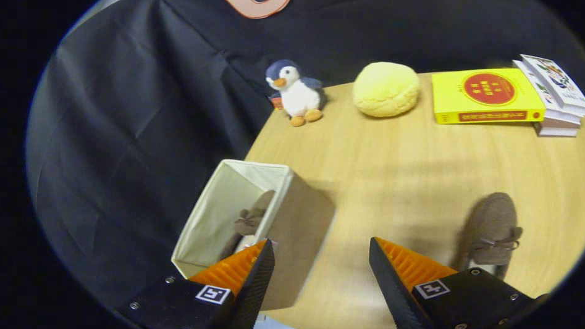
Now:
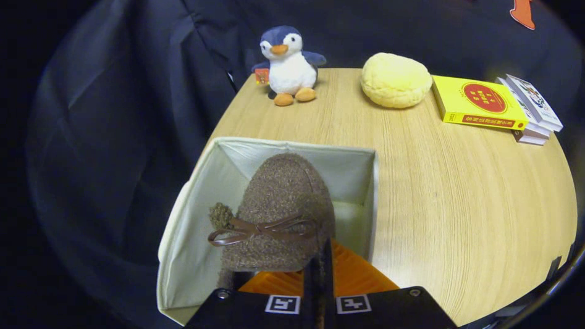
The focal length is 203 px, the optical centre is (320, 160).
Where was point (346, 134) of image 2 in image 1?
[339, 147]
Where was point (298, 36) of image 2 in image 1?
[292, 68]
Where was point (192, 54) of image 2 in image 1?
[232, 85]
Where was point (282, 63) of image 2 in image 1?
[287, 92]
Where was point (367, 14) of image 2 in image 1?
[358, 26]
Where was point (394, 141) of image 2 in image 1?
[379, 151]
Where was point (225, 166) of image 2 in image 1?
[229, 178]
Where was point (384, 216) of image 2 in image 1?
[351, 222]
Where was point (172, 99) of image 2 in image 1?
[224, 124]
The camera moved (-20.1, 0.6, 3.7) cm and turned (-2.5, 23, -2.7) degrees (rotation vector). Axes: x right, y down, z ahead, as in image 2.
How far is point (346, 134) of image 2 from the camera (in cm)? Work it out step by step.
Match in image 1: (339, 147)
Lens distortion: small
With the camera's turn undone = (339, 147) rotated by (2.5, -23, 2.7) degrees = (256, 136)
Parallax in x = 256 - 346 = -90 px
Pixels from centre = 256 - 320 = -64 px
Depth = (focal length × move right - pixels from centre × move ahead) / parallax = (203 × (-20.1) - (-64) × 3.7) / (-90) = (-4080.3 - (-236.8)) / (-90) = -3843.5 / (-90) = 42.7 cm
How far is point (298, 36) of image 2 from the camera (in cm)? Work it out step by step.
Match in image 1: (292, 68)
Lens distortion: too large to triangulate
Depth ≈ 38.2 cm
